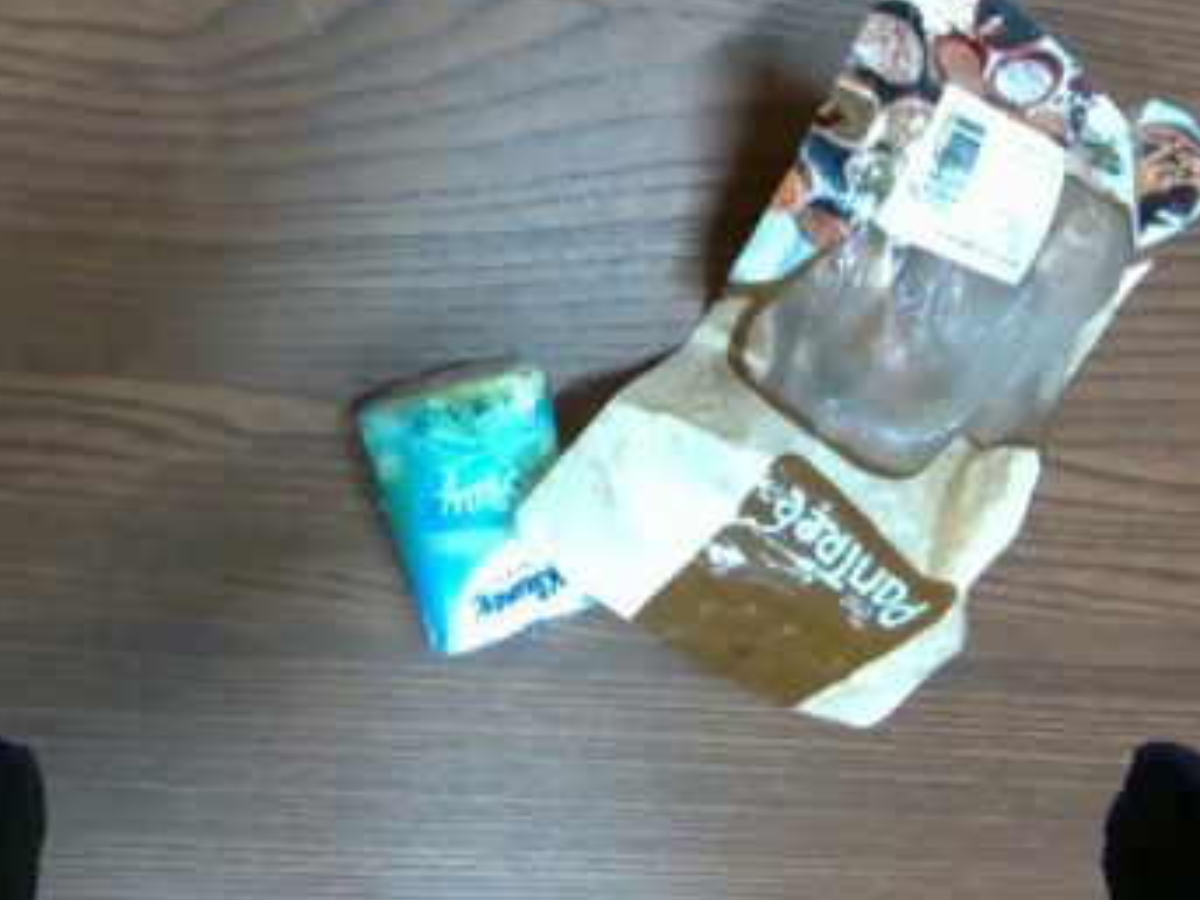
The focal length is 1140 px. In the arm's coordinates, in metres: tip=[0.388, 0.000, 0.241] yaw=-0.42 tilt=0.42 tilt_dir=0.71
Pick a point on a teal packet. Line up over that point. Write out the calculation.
Teal packet: at (456, 425)
Going straight down, the gripper lands at: (411, 454)
Error right in the image ≈ 0.012 m
Error up in the image ≈ 0.009 m
Image right, in the arm's axes = (cos(yaw), sin(yaw)) = (cos(-0.42), sin(-0.42)) = (0.913, -0.408)
Image up, in the arm's axes = (-sin(yaw), cos(yaw)) = (0.408, 0.913)
Move = error right * image right + error up * image up = 0.012 * (0.913, -0.408) + 0.009 * (0.408, 0.913) = (0.015, 0.003) m
Target = tip + move = (0.388, 0.000) + (0.015, 0.003) = (0.403, 0.003) m
Distance to move = sqrt(0.015^2 + 0.003^2) = 0.015 m
Lined up already (within 0.02 m)? 0.015 < 0.02, so yes
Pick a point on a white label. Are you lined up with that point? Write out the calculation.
White label: at (967, 208)
Going straight down, the gripper lands at: (411, 454)
Error right in the image ≈ 0.142 m
Error up in the image ≈ 0.068 m
Image right, in the arm's axes = (cos(yaw), sin(yaw)) = (cos(-0.42), sin(-0.42)) = (0.913, -0.408)
Image up, in the arm's axes = (-sin(yaw), cos(yaw)) = (0.408, 0.913)
Move = error right * image right + error up * image up = 0.142 * (0.913, -0.408) + 0.068 * (0.408, 0.913) = (0.157, 0.004) m
Target = tip + move = (0.388, 0.000) + (0.157, 0.004) = (0.545, 0.004) m
Distance to move = sqrt(0.157^2 + 0.004^2) = 0.157 m
Lined up (within 0.02 m)? 0.157 >= 0.02, so no
